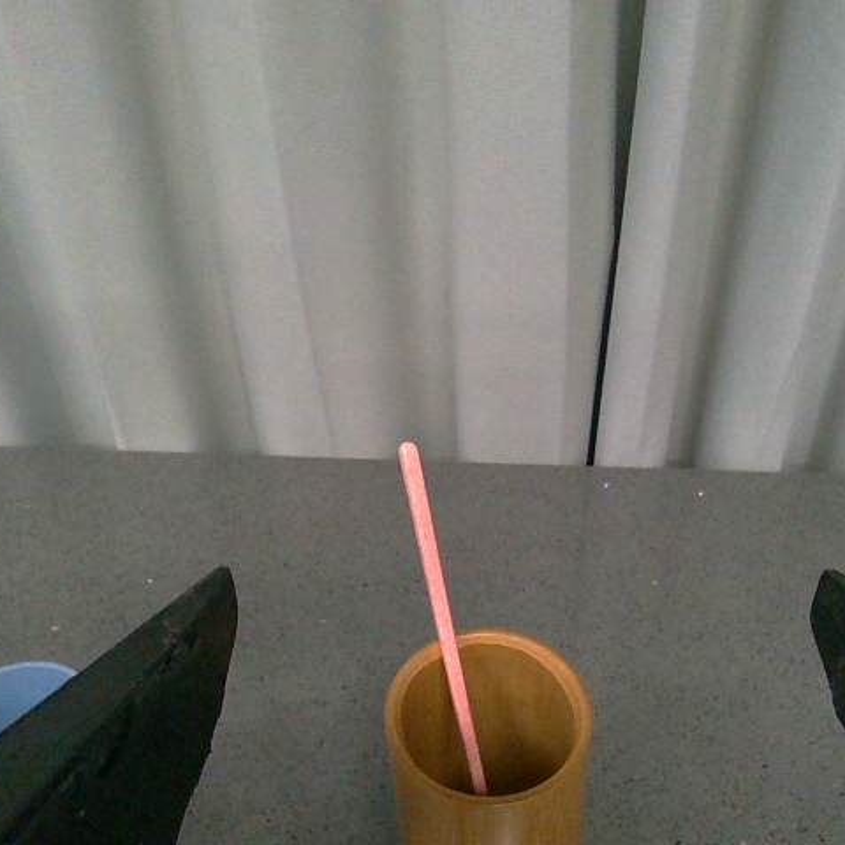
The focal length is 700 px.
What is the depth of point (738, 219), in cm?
56.9
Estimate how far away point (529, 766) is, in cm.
33.0
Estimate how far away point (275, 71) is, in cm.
48.5
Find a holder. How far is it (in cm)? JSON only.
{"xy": [412, 789], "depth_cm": 25.6}
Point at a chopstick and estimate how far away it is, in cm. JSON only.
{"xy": [439, 617], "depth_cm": 29.4}
